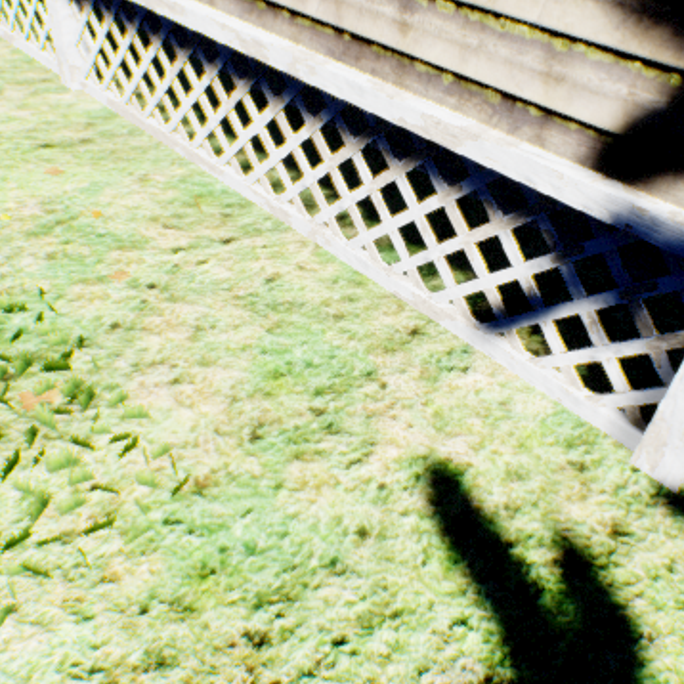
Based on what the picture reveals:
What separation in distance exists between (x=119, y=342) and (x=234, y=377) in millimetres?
550

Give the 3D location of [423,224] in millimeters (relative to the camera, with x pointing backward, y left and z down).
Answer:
(-2867, -397, -573)

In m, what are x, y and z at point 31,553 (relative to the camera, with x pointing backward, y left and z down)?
(-2.10, 0.95, 0.64)

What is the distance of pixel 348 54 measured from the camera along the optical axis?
2.61m

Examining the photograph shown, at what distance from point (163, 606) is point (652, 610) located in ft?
5.10

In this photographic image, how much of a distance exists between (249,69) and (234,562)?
2.54 metres

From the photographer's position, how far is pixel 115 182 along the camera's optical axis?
3866 millimetres

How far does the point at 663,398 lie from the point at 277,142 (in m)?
3.30

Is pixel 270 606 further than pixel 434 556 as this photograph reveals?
No

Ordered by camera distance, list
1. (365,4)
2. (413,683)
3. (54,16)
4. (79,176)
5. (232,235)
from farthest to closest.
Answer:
(54,16), (79,176), (232,235), (365,4), (413,683)

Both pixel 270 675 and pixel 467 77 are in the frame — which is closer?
pixel 270 675

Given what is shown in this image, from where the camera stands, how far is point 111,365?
271 centimetres

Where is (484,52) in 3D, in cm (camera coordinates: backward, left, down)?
(-212, -53, -107)

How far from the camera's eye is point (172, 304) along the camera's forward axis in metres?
3.03

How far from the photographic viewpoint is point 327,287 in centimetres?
321

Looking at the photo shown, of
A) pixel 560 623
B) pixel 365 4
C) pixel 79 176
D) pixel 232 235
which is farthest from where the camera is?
pixel 79 176

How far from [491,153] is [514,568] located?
1459 mm

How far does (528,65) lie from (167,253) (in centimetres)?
212

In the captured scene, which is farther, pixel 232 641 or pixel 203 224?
pixel 203 224

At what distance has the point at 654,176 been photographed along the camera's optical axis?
187cm

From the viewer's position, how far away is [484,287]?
2736 millimetres

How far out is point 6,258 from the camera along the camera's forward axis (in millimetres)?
3212

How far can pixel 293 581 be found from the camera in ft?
6.75
